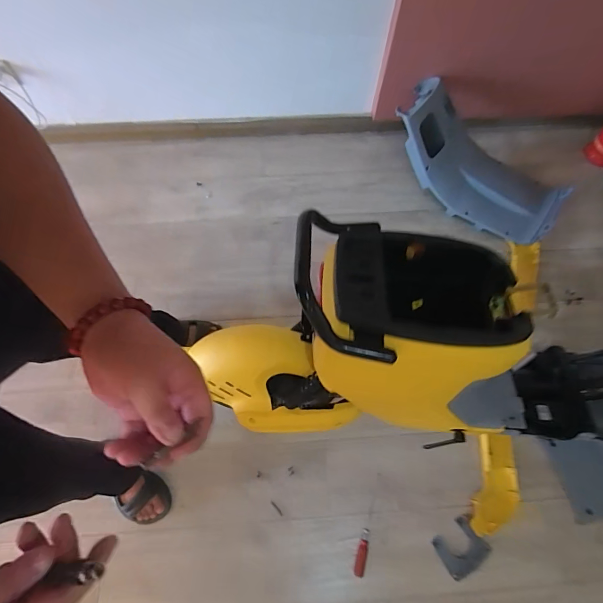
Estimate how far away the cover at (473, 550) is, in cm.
102.4
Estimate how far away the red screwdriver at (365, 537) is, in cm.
104.5
